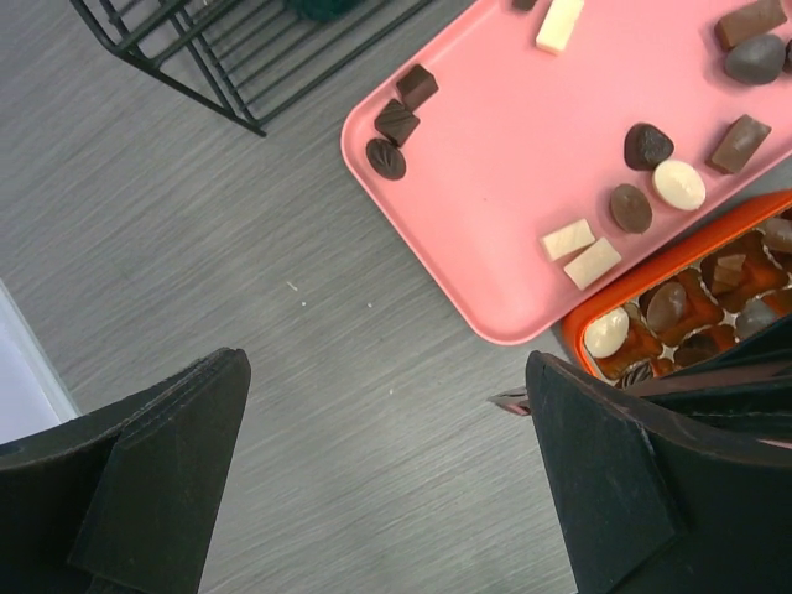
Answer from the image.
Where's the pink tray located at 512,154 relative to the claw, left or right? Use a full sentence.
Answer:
With respect to the fingers, the pink tray located at 512,154 is located on the right.
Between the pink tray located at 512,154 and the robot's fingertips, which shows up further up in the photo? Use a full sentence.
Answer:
The pink tray located at 512,154 is further up in the photo.
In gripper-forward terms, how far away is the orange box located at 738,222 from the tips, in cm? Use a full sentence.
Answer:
The along-axis distance from the fingertips to the orange box located at 738,222 works out to 15.1 cm.
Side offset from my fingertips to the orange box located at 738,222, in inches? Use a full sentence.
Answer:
Measured sideways from the fingers, the position of the orange box located at 738,222 is 8.8 in to the right.
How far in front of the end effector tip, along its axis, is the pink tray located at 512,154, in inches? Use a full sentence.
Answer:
Only counting the approach direction, the pink tray located at 512,154 is forward of the fingertip plane by 9.2 in.
